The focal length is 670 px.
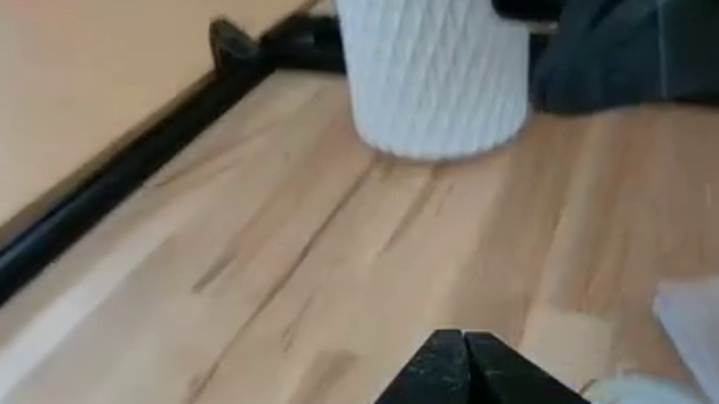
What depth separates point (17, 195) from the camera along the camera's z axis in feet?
1.548

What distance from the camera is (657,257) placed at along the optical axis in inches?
13.23

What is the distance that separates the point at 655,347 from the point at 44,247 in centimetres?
33.1

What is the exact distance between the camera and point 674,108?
45.8 centimetres

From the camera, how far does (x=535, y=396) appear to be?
7.7 cm

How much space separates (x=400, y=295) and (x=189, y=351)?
10.6 centimetres

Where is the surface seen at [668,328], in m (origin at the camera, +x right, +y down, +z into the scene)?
(0.139, 0.057, 0.293)

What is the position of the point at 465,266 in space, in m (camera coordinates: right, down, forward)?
(0.055, 0.034, 0.348)

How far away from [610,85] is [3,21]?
0.827 metres

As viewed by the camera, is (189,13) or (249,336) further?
(189,13)

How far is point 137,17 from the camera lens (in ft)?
2.529

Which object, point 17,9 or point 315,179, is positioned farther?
point 17,9

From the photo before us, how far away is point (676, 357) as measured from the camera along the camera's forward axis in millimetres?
278

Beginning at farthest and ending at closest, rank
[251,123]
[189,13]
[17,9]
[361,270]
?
[17,9], [189,13], [251,123], [361,270]

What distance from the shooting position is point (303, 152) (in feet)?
1.527

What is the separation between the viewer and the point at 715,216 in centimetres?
35.9

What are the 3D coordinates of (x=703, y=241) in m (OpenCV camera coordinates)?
(0.179, 0.021, 0.343)

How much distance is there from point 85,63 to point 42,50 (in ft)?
0.259

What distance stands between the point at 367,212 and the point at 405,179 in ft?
0.133

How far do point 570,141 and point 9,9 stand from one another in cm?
73.8

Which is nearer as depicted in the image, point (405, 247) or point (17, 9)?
point (405, 247)

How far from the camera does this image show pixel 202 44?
26.70 inches

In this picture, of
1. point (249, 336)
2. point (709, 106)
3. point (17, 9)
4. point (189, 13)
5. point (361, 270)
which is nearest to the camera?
point (249, 336)
